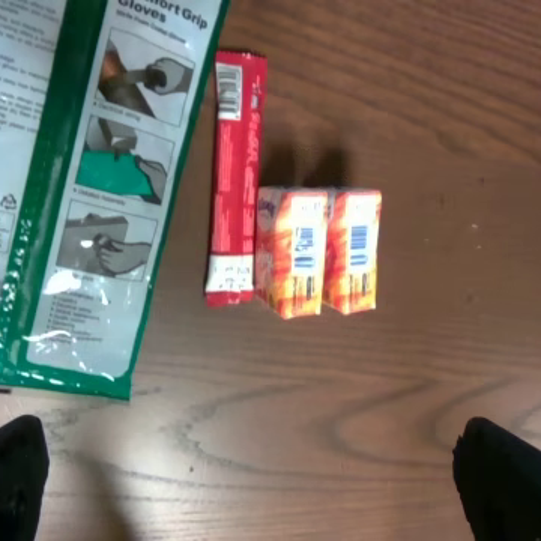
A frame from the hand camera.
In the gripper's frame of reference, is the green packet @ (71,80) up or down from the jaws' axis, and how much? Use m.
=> up: 0.050 m
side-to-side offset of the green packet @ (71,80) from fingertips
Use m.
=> left: 0.094 m
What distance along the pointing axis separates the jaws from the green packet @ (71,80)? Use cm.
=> 20.7 cm
